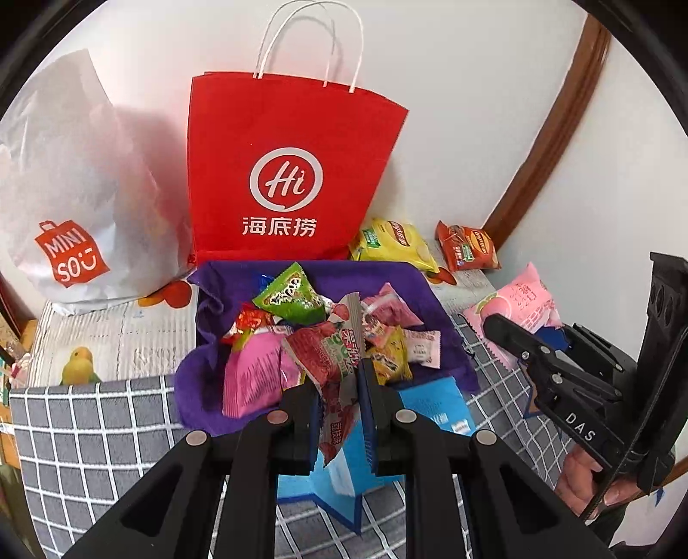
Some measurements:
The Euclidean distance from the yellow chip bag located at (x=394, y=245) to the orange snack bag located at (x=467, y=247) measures 21.1cm.
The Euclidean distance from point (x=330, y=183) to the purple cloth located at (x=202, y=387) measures 25.9cm.
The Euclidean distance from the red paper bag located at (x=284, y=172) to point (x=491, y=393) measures 41.4cm.
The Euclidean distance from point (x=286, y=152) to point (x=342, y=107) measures 7.7cm.
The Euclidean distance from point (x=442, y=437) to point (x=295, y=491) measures 21.3cm.
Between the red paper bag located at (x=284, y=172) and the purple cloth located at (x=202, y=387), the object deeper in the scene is the red paper bag.
